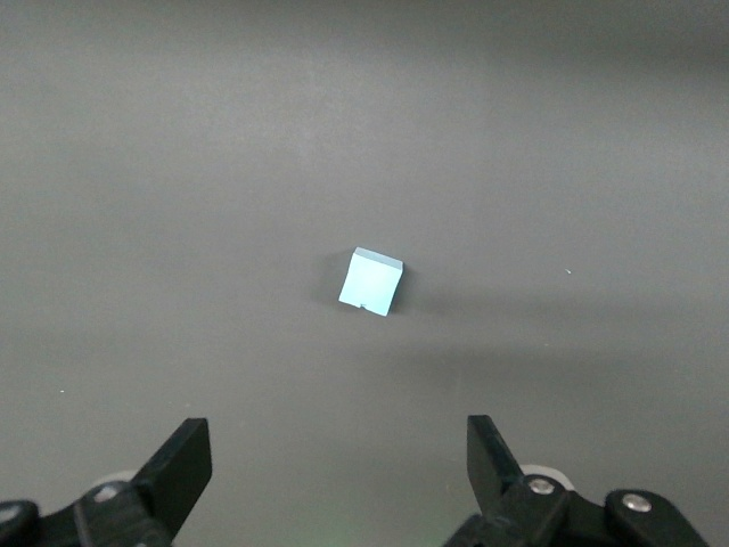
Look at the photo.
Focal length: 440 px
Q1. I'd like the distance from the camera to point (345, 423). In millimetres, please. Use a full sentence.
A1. The z-distance from the camera to point (345, 423) is 620 millimetres.

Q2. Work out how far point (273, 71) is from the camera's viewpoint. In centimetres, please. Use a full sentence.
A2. Point (273, 71) sits 52.7 centimetres from the camera.

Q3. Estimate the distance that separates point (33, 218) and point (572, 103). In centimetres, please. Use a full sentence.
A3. The distance separating point (33, 218) and point (572, 103) is roughly 69.9 centimetres.

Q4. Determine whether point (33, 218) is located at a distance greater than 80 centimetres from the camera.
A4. No.

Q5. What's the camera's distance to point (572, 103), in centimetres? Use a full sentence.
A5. The camera is separated from point (572, 103) by 51.6 centimetres.

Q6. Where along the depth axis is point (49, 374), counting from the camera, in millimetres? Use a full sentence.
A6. Seen from the camera, point (49, 374) lies at a depth of 629 millimetres.

